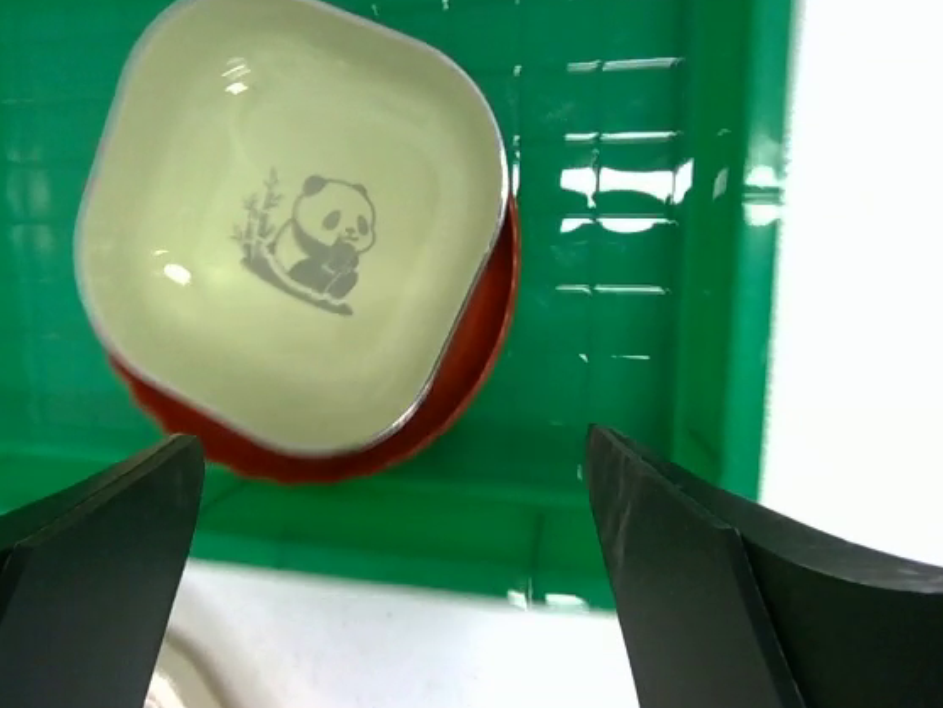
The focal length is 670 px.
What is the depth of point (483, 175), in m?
0.207
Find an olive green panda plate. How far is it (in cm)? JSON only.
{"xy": [295, 205], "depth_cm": 24.6}
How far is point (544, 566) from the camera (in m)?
0.211
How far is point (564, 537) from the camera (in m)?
0.229
